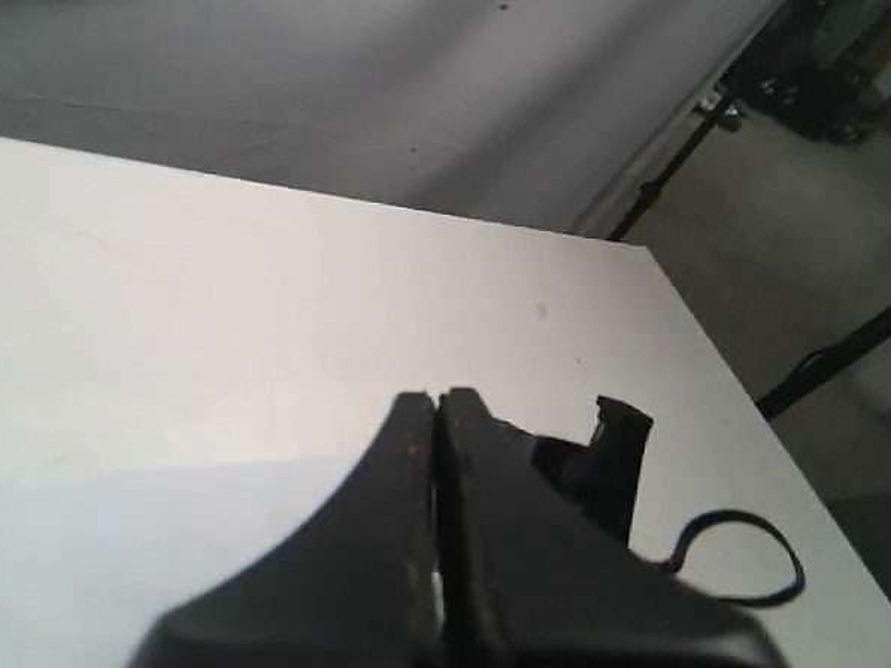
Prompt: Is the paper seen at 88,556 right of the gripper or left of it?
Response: left

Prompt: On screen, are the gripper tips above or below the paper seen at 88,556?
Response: above

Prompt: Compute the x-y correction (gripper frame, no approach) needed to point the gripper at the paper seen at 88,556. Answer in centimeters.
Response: left by 19 / down by 22

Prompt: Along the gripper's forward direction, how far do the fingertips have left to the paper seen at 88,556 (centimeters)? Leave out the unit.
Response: 23

